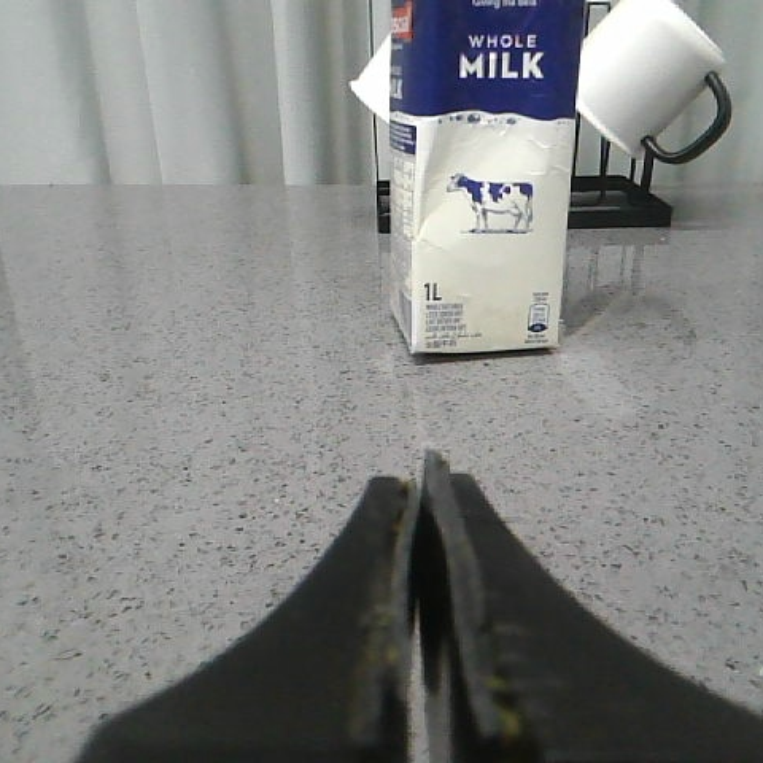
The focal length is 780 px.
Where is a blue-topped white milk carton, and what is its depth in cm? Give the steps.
Position in the image: (485, 70)
Edge pixels: (391, 176), (569, 176)
Size in pixels = 569 - 391 = 178 px
Real size ≈ 8.0 cm
Distance from the camera = focal length * real size / size in pixels = 780 * 8.0 / 178 = 35.1 cm
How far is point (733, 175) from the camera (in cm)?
76.8
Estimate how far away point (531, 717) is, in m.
0.06
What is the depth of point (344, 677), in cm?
6.5
